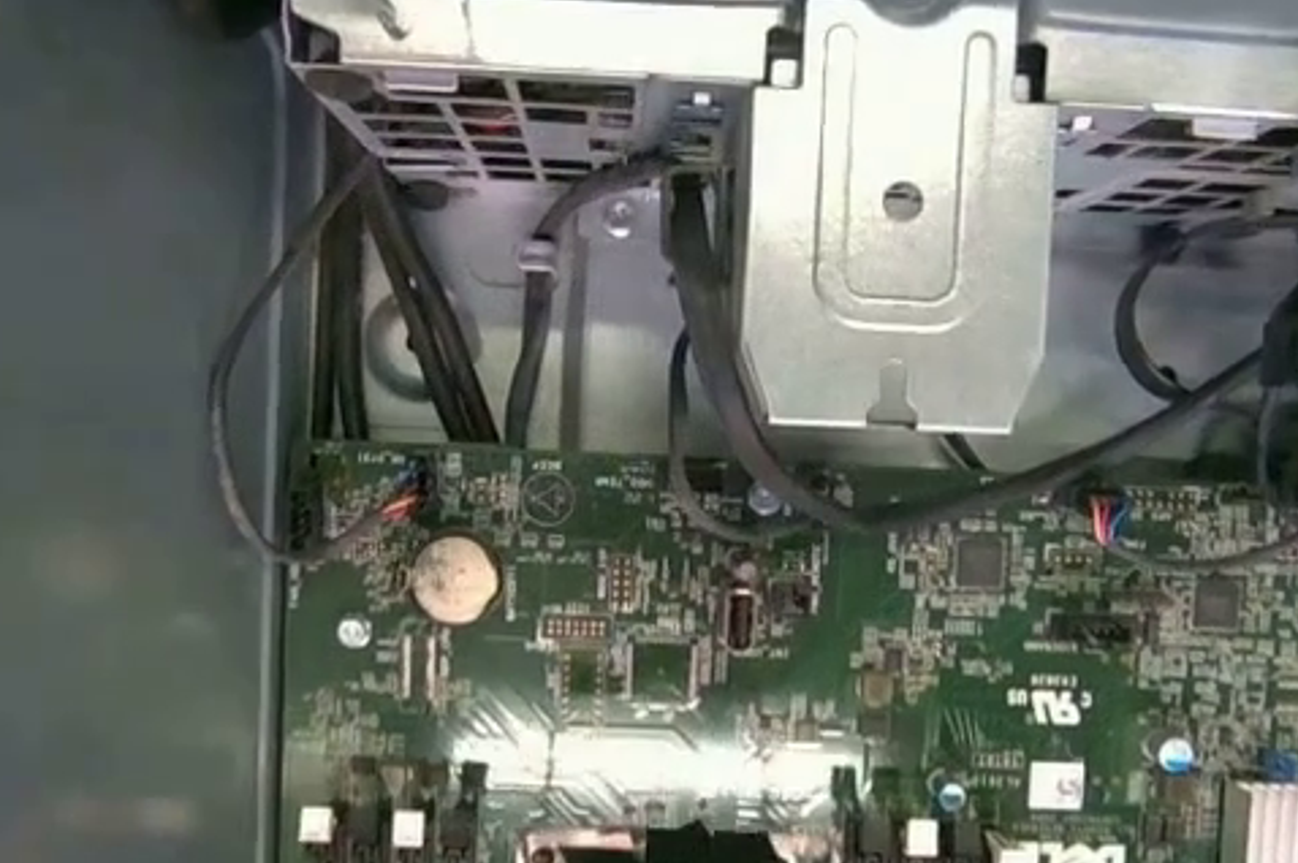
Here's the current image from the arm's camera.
Give the depth of the grey metal drive cage located at [894, 210] relative to the camera. In millimetres, please. A rough figure will do. Don't use digits. One hundred seventy-four millimetres
Not the length, the width: how wide is the round coin battery? In millimetres, please. A rough figure will do. Don't use digits. Twenty-one millimetres
